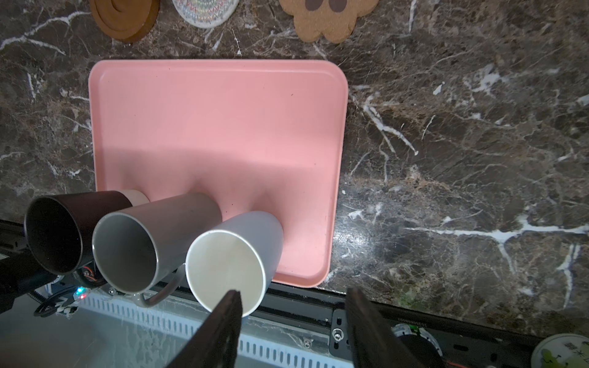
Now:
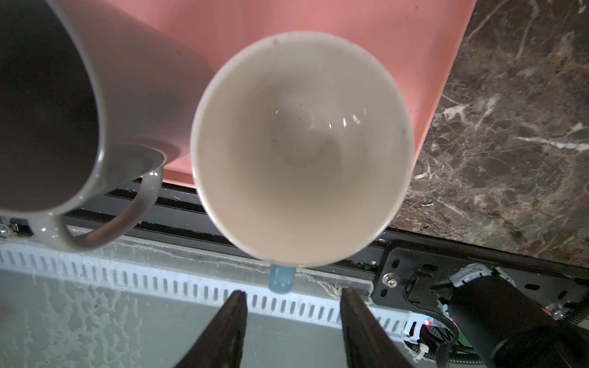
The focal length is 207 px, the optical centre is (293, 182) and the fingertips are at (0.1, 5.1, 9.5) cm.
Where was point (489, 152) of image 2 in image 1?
[388, 238]
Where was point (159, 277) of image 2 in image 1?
[188, 325]
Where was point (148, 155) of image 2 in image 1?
[180, 258]
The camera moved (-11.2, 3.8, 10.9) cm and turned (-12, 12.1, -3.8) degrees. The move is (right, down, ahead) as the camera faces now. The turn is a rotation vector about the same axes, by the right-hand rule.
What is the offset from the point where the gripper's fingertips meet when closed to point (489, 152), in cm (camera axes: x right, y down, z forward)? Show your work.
In image 1: (388, 238)
Lens distortion: small
With the camera's turn undone = (388, 238) rotated by (12, -12.1, 3.8) degrees = (335, 195)
Shift in x = 335 - 489 = -154 px
Pixels from centre = 335 - 293 = 42 px
Depth = (focal length * move right - pixels from centre * move ahead) / shift = (207 * (-11.2) - 42 * 10.9) / (-154) = (-2318.4 - 457.8) / (-154) = -2776.2 / (-154) = 18.0 cm
Right of the camera = (x - centre x) * depth / focal length = (489 - 293) * 18.0 / 207 = 17.0 cm
Down from the camera = (y - centre y) * depth / focal length = (152 - 182) * 18.0 / 207 = -2.6 cm
Offset = (right, down, depth) - fingertips = (17.0, -2.6, 18.0) - (0.1, 5.1, 9.5) = (16.9, -7.7, 8.5) cm
Between the fingers? no
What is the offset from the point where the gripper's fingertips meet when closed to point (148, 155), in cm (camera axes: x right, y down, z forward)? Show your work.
In image 1: (180, 258)
Lens distortion: small, but non-square pixels can throw off triangulation
Depth by eye: about 9.3 cm
Right of the camera = (x - centre x) * depth / focal length = (148 - 293) * 9.3 / 207 = -6.5 cm
Down from the camera = (y - centre y) * depth / focal length = (155 - 182) * 9.3 / 207 = -1.2 cm
Offset = (right, down, depth) - fingertips = (-6.5, -1.2, 9.3) - (0.1, 5.1, 9.5) = (-6.6, -6.3, -0.2) cm
Between the fingers? no
